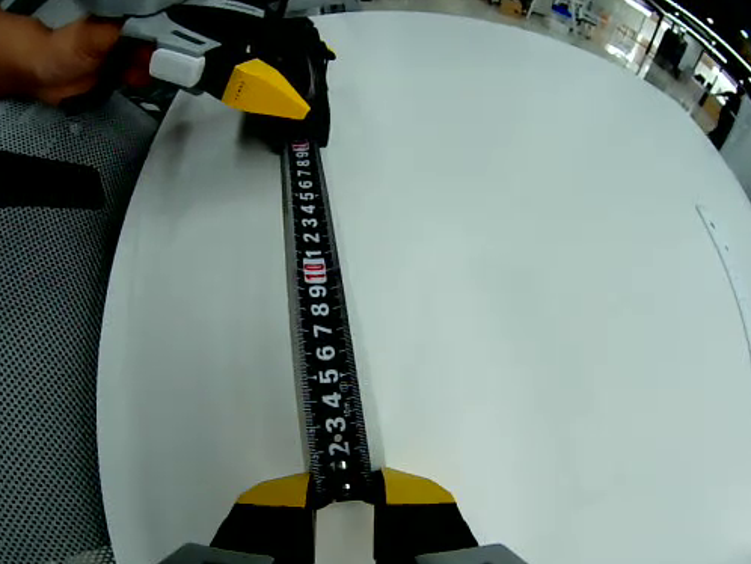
Input: For my lab report, what is the width of the tape measure at pixel (x=327, y=382)? Reply in plain English.
Output: Close to 2.2 cm.
Input: What's the depth of the tape measure at pixel (x=327, y=382) in this frame? Reply in plain English.
Output: The depth is 12.2 cm.
